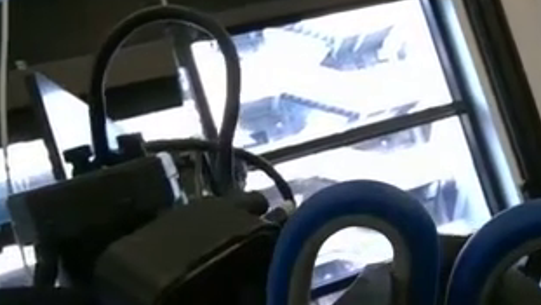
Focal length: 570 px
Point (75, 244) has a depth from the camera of 23.7cm.
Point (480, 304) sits 8.4cm from the camera.
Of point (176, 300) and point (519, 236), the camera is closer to point (519, 236).
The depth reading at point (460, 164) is 336.5cm.
